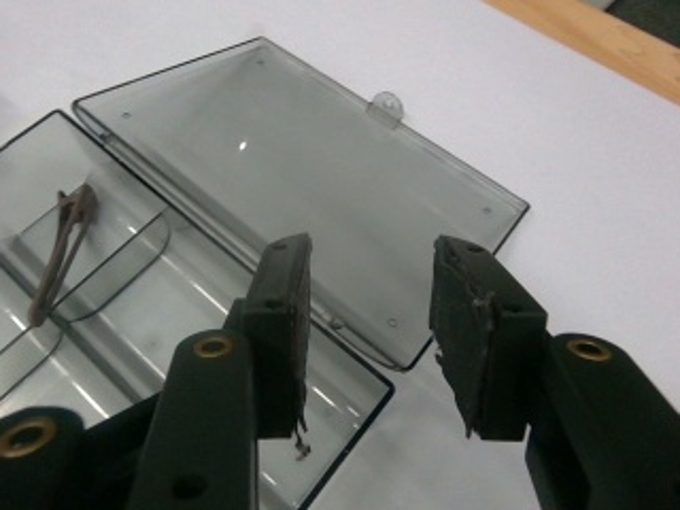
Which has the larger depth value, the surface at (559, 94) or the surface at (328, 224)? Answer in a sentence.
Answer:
From the camera's viewpoint, the farther of the surface at (559, 94) and the surface at (328, 224) is the surface at (559, 94).
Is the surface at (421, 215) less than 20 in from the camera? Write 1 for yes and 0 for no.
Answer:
1
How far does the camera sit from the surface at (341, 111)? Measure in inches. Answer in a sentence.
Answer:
The depth of the surface at (341, 111) is 10.1 in.
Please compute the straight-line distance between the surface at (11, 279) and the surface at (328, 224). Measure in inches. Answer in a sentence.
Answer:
A string stretched from the surface at (11, 279) to the surface at (328, 224) would measure 5.8 in.
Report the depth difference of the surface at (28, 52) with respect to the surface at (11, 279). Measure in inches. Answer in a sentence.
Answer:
The distance from the camera to the surface at (28, 52) exceeds that to the surface at (11, 279) by 2.5 in.
